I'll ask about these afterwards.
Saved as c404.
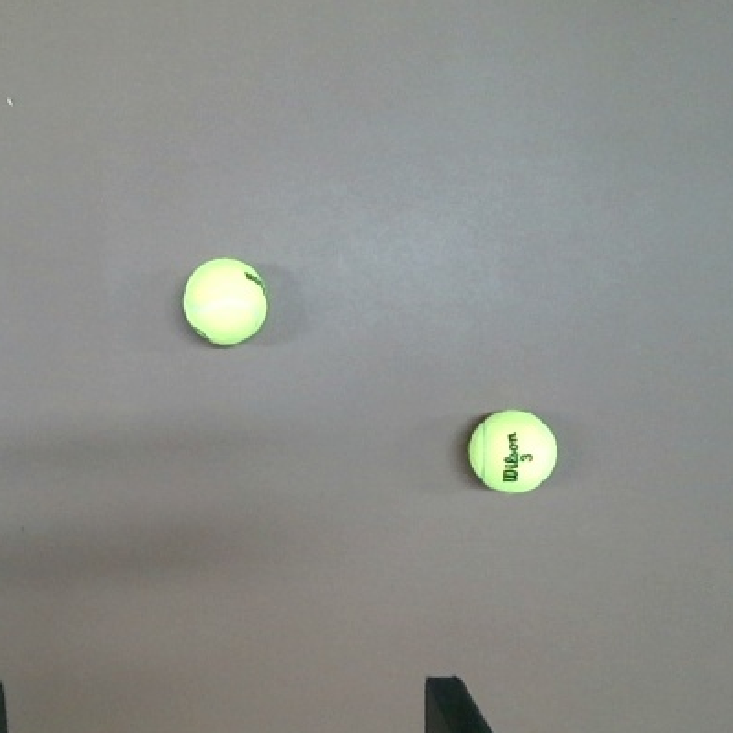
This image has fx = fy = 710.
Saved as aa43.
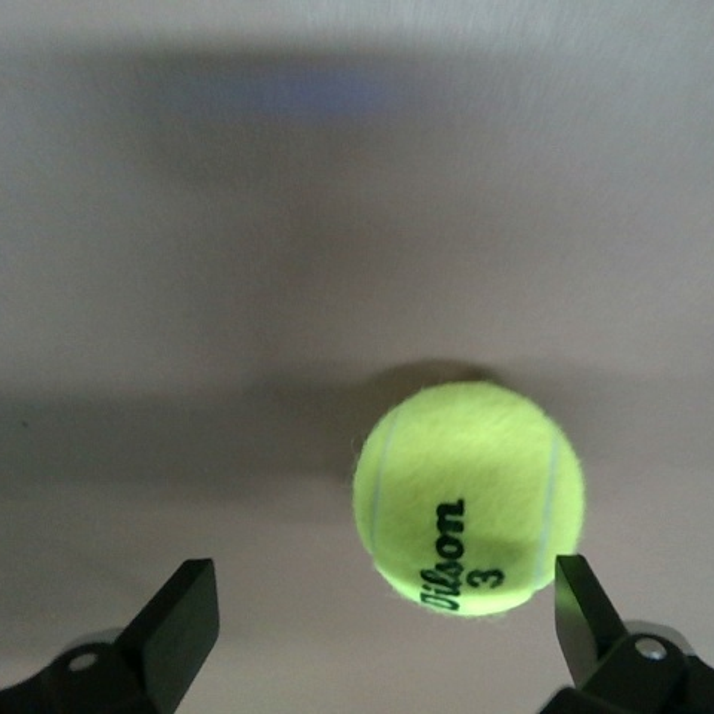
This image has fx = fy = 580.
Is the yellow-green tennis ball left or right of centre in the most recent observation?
right
